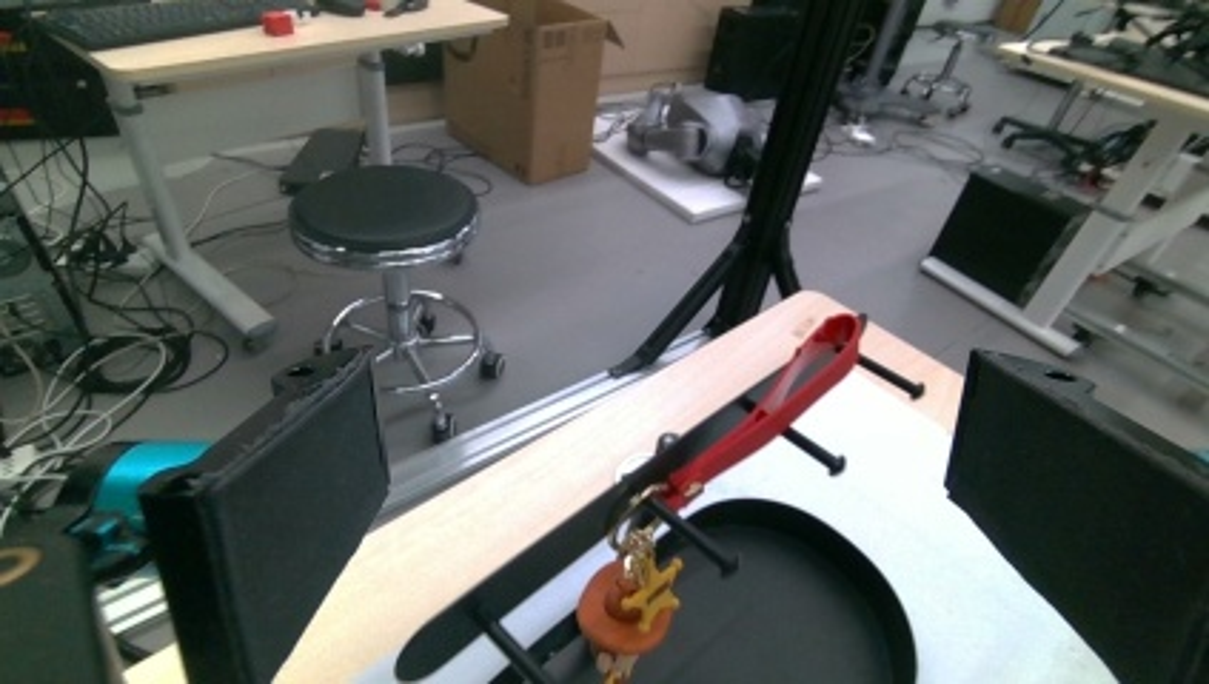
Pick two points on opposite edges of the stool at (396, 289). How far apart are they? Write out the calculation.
Real size ≈ 46.8 cm
Opposite edges: (376, 167), (413, 392)
Apparent size = √((413 - 376)² + (392 - 167)²) = 228 px
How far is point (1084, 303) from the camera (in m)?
1.961
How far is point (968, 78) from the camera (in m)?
4.095
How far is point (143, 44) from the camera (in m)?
0.992
